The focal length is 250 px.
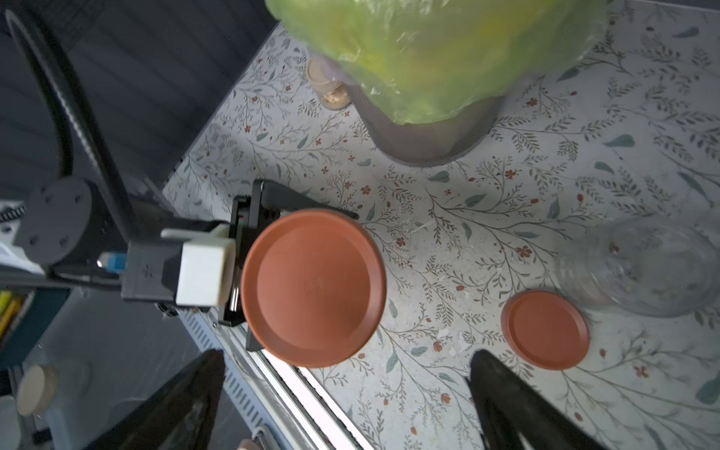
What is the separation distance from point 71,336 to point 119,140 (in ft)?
1.477

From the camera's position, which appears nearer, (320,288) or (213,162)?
(320,288)

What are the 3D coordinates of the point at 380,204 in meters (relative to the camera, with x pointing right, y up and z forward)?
(0.052, 0.027, 0.426)

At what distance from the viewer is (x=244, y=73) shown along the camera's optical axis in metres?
0.639

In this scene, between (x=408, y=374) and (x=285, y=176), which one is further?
(x=285, y=176)

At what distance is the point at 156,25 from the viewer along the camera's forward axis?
1.718ft

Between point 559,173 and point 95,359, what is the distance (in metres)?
0.936

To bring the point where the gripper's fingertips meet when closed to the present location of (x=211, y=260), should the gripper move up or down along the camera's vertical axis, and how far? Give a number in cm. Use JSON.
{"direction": "up", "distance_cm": 3.2}

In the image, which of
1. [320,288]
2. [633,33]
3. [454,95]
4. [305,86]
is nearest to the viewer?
[320,288]

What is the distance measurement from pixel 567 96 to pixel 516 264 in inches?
9.66

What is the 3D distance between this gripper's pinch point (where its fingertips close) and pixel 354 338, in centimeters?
4.0

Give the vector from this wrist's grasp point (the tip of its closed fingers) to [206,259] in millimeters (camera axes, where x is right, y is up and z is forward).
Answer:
(-73, 32, 33)

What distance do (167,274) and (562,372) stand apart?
0.410 metres

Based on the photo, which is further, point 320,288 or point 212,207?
point 212,207

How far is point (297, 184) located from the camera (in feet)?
1.618

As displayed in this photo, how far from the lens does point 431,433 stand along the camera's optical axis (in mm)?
323

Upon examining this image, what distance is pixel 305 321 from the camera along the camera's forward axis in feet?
0.444

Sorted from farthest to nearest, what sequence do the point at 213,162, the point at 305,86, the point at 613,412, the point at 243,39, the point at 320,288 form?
1. the point at 243,39
2. the point at 213,162
3. the point at 305,86
4. the point at 613,412
5. the point at 320,288

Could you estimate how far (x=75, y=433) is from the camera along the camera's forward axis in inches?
20.64

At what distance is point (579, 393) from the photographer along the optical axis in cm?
28.9

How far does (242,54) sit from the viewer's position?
66.9 centimetres

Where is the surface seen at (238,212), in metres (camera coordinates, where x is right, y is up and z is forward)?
(-0.092, 0.007, 0.210)

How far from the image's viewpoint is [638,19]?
1.187ft

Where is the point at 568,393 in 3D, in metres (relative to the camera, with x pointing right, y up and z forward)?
(0.255, -0.186, 0.292)

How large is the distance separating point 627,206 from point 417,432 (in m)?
0.376

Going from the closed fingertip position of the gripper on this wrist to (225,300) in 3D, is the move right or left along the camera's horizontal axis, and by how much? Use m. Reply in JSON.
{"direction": "left", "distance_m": 0.071}

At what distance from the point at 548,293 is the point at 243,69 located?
2.539ft
